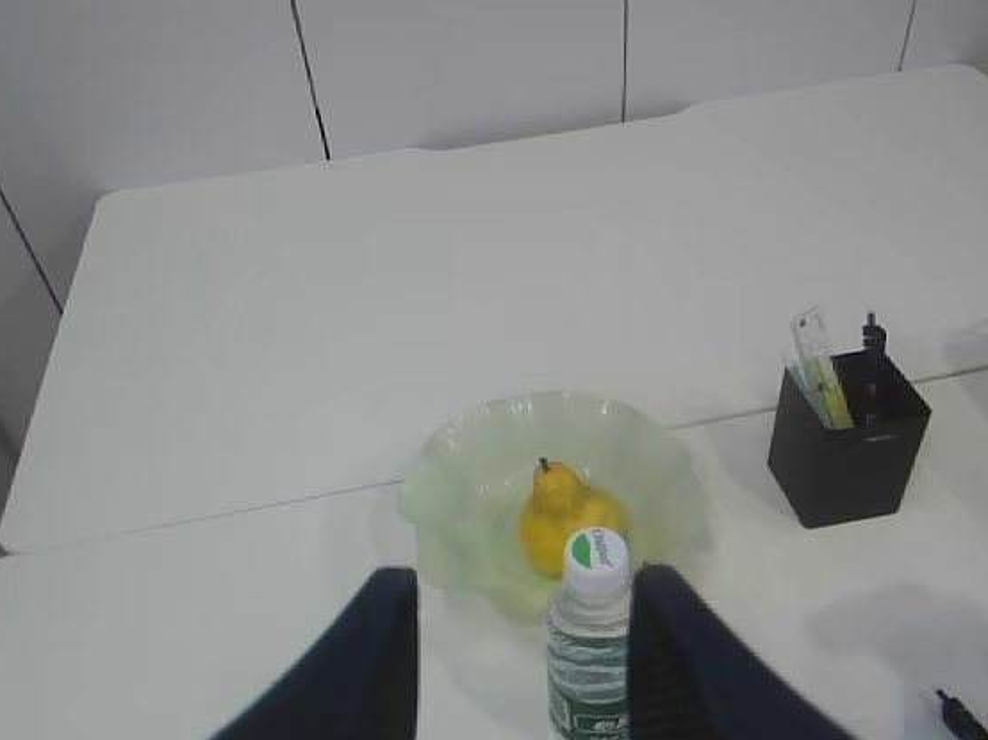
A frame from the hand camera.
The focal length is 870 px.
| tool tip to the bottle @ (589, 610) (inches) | 12.8 |
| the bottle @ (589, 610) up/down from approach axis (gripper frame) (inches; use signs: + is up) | -7.1 |
